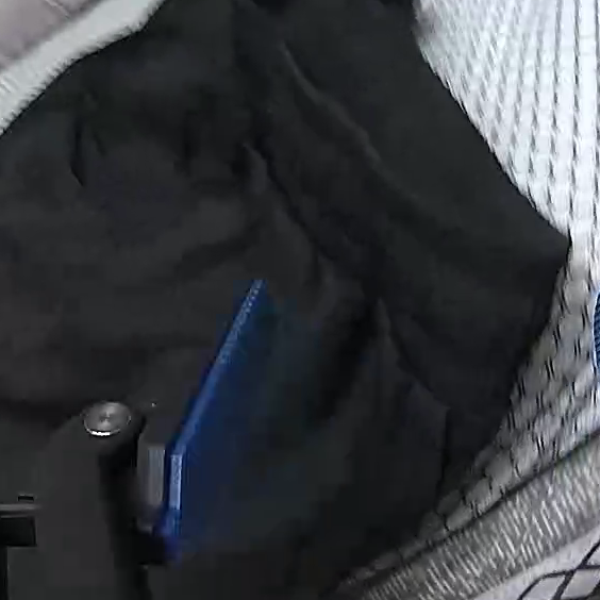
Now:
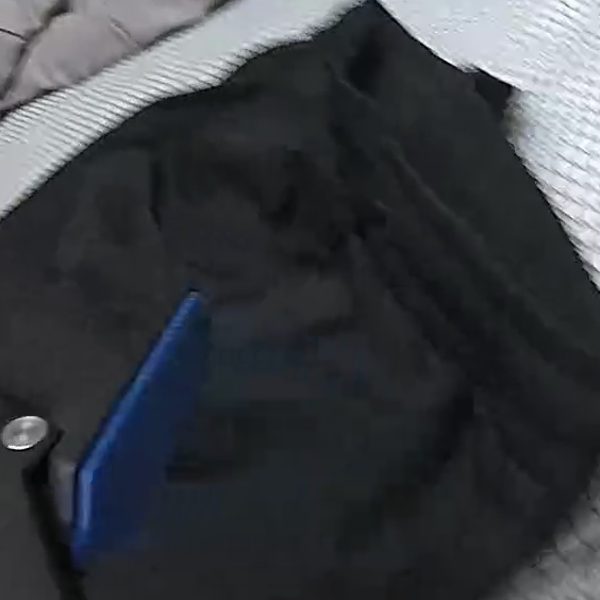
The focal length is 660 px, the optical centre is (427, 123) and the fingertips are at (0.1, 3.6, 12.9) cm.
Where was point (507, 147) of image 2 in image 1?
[414, 50]
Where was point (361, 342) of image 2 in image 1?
[254, 263]
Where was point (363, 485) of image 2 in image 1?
[259, 418]
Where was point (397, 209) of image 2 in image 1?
[292, 123]
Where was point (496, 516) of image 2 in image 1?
[407, 446]
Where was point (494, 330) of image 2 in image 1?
[395, 237]
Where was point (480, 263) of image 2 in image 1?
[382, 170]
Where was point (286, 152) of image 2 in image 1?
[195, 90]
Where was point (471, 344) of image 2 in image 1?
[370, 253]
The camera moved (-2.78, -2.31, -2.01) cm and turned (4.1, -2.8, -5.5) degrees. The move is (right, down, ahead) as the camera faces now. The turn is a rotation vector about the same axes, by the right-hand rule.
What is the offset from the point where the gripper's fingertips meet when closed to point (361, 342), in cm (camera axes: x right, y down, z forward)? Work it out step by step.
Same point in image 1: (254, 263)
Lens distortion: small
Corrected for the turn = (254, 263) rotated by (-4.1, 2.8, 5.5) degrees = (271, 295)
Shift in x = 271 - 361 = -90 px
Pixels from centre = 271 - 427 = -156 px
Depth = (focal length · move right - pixels from centre · move ahead) / shift = (660 · (-2.78) - (-156) · (-2.01)) / (-90) = (-1834.8 - 313.56) / (-90) = -2148.36 / (-90) = 23.9 cm
Right of the camera ≈ -2.5 cm
Down from the camera ≈ 8.2 cm
From the fingertips = (right, down, depth) - fingertips = (-2.5, 8.2, 23.9) - (0.1, 3.6, 12.9) = (-2.6, 4.6, 11.0) cm
Would the fingertips close on that exact spot? no
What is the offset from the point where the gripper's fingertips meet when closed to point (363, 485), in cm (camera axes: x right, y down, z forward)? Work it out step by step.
Same point in image 1: (259, 418)
Lens distortion: too large to triangulate
Depth by eye ≈ 19.0 cm
Right of the camera ≈ -2.1 cm
Down from the camera ≈ 11.7 cm
From the fingertips = (right, down, depth) - fingertips = (-2.1, 11.7, 19.0) - (0.1, 3.6, 12.9) = (-2.2, 8.1, 6.1) cm
Would the fingertips close on that exact spot? no
